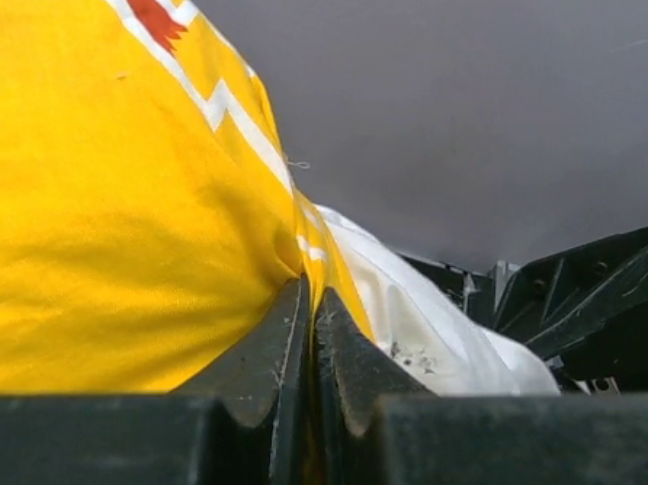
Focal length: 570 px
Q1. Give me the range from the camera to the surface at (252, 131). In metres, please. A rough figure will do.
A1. Around 0.16 m.

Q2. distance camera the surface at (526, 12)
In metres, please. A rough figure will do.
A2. About 0.63 m.

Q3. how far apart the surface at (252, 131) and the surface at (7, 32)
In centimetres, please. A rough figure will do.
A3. 7 cm or so.

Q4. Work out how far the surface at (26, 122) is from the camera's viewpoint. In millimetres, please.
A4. Depth: 129 mm.

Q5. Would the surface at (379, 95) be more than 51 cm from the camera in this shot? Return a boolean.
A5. True

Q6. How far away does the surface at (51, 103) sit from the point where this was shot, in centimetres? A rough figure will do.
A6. Looks like 13 cm.

